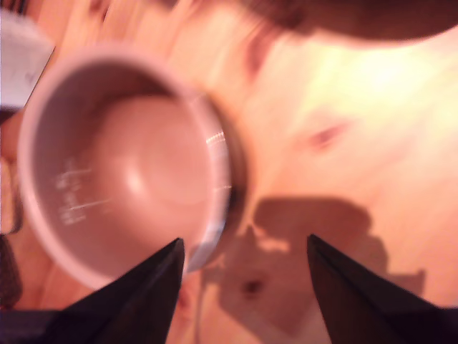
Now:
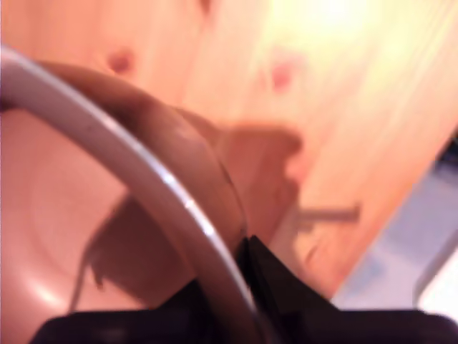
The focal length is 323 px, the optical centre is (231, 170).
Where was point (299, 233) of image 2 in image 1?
hidden
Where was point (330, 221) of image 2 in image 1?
hidden
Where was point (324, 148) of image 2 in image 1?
[384, 217]
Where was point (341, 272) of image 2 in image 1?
out of view
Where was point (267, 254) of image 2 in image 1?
on the gripper
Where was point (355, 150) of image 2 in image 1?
[423, 224]
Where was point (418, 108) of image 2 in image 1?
out of view
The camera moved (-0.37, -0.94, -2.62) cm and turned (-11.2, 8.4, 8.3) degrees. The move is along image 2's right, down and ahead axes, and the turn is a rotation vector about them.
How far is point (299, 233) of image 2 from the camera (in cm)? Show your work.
Match in image 1: hidden, so can't triangulate
Estimated depth ≈ 33.6 cm
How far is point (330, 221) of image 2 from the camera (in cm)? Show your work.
Match in image 1: hidden, so can't triangulate
Estimated depth ≈ 32.4 cm
